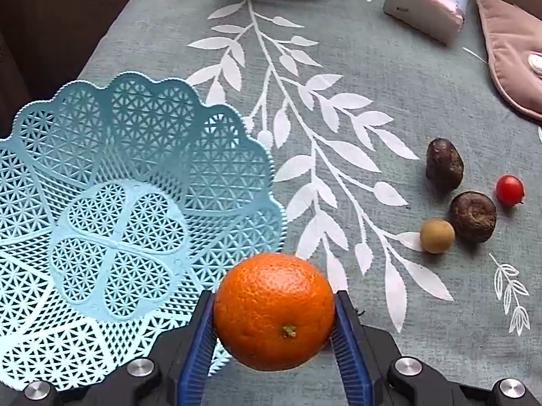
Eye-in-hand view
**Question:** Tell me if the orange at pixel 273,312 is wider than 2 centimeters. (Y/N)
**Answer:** Y

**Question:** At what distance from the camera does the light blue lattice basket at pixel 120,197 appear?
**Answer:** Approximately 23.8 centimeters.

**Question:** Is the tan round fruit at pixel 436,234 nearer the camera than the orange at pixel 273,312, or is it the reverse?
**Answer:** I'd say the orange.

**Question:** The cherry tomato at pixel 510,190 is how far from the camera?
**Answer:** Close to 26.1 centimeters.

